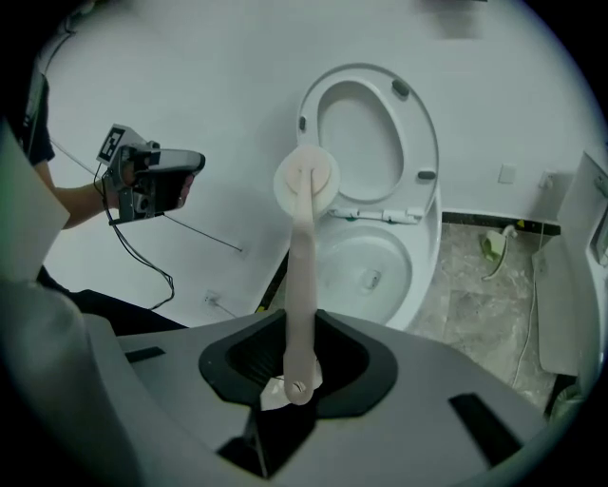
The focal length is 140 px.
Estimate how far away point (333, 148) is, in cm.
36.0
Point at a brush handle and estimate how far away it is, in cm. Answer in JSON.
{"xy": [298, 359], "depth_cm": 9.6}
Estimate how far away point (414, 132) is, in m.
0.200
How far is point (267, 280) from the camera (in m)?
1.014
